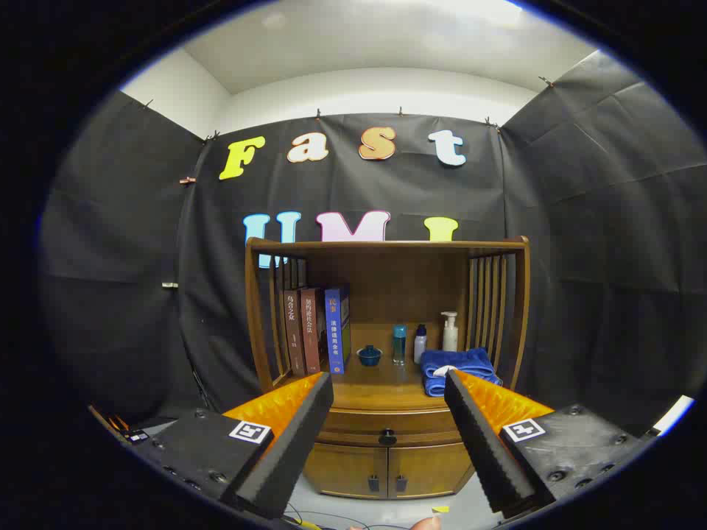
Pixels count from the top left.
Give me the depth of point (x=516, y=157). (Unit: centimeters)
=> 96.4 cm
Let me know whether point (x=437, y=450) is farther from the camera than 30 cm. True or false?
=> true
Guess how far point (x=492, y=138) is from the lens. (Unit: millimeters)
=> 1043 mm
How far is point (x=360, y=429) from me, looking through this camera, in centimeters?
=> 39.6 cm
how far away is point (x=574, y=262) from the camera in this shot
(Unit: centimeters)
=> 64.7 cm
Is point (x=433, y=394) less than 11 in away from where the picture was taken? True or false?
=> false
